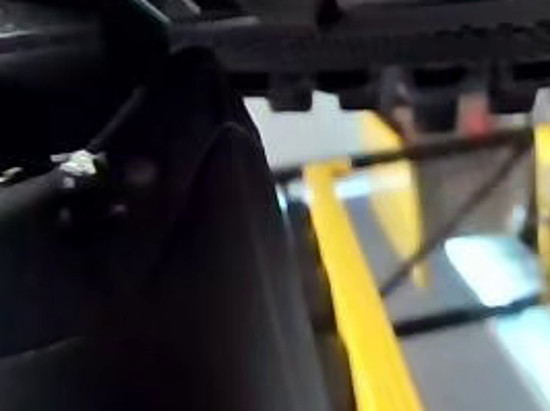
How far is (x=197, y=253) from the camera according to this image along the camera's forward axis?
64mm

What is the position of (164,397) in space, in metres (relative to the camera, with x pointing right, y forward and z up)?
(-0.010, 0.061, -0.018)

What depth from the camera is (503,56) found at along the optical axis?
0.265 ft

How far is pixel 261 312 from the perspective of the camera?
0.07 meters

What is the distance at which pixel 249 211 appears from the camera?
0.230 feet

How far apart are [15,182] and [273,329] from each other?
0.03 metres

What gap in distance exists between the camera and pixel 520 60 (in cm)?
8.4

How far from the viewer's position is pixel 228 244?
6.7 centimetres

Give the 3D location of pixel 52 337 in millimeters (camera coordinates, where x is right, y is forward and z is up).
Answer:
(-18, 54, -11)

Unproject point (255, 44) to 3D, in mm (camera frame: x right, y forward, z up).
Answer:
(-2, 81, 21)

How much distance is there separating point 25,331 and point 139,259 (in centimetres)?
1.1

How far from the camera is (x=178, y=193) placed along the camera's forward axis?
62mm

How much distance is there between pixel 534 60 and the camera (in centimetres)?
8.5

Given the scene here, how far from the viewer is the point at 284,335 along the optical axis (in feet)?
0.25
